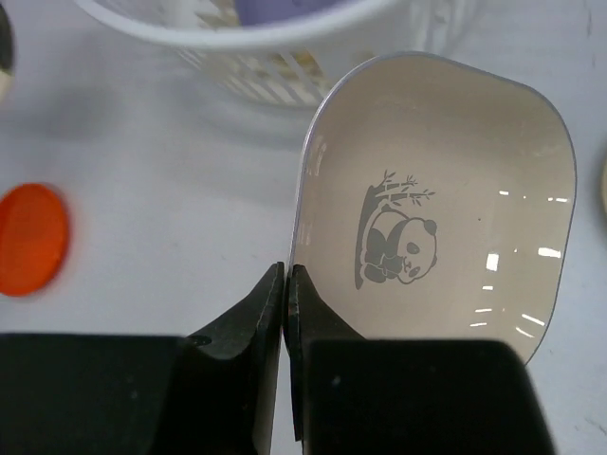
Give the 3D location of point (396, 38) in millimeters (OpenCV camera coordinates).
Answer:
(73, -152, 288)

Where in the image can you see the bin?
[237, 28]

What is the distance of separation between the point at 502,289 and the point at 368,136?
120 mm

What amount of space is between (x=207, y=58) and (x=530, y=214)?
275 mm

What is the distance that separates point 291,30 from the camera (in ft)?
0.754

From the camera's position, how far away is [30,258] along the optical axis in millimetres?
485

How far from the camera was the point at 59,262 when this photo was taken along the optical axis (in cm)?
47.0

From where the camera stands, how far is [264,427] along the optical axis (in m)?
0.069

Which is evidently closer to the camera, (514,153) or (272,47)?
(514,153)

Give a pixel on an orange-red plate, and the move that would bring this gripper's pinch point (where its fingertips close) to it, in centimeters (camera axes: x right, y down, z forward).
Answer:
(31,237), offset (-35.7, -1.1, 34.1)

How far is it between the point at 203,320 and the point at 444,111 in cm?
31.1

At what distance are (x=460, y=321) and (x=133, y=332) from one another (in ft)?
1.171

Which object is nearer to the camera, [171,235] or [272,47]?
[272,47]

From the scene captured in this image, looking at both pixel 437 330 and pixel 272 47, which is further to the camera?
pixel 272 47

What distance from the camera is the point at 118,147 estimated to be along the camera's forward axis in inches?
18.22

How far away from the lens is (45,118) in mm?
515

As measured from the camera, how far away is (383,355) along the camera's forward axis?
0.034 metres

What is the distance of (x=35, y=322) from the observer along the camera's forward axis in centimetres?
47.4

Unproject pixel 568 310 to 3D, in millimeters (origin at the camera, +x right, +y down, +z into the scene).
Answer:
(206, 60, 286)
